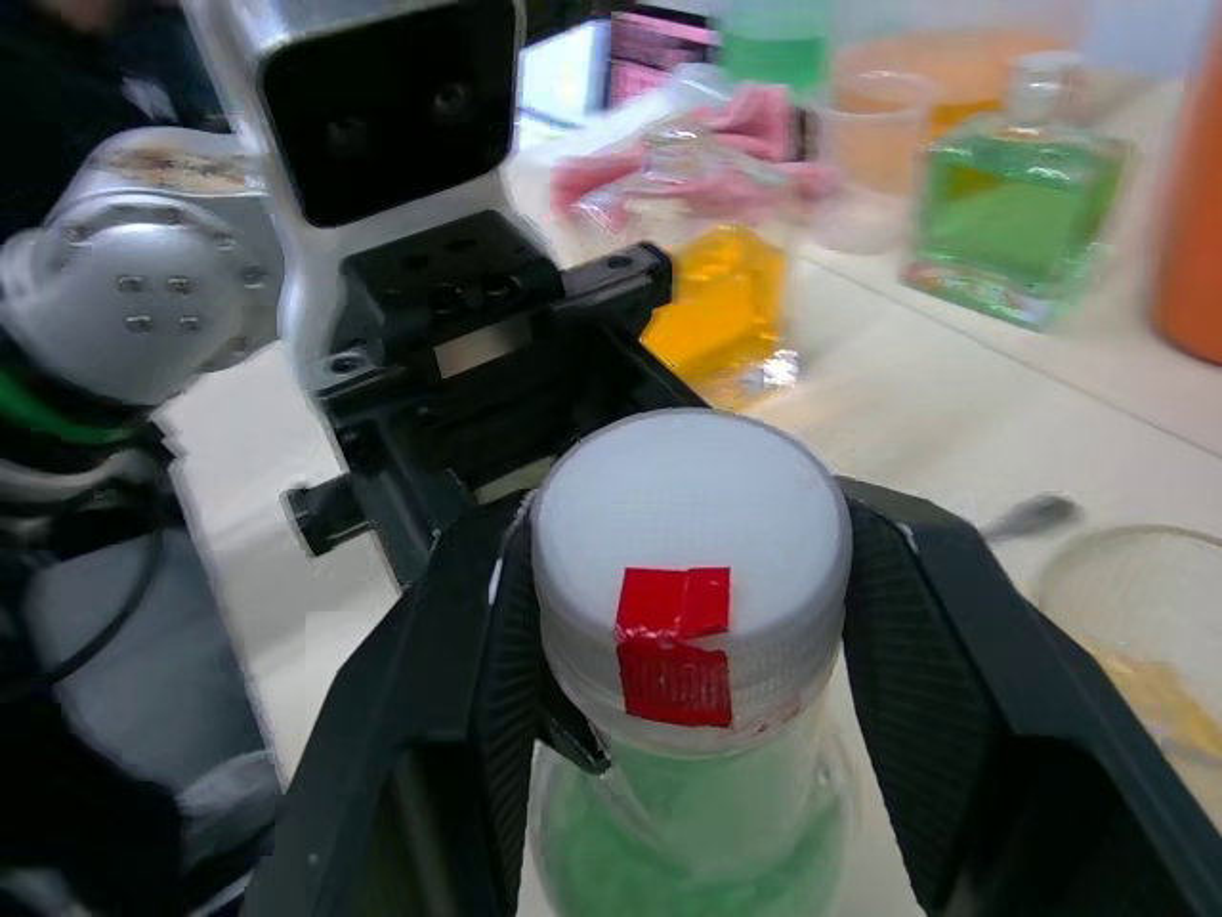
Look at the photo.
1. Please state which is smaller in reality, the green square bottle or the cap at (694, 543).
The cap.
2. From the camera's view, to reach the green square bottle, which way must the cap at (694, 543) travel horizontally?
Right.
3. To end up at the green square bottle, does the cap at (694, 543) have to move farther from the camera or closer to it?
Farther.
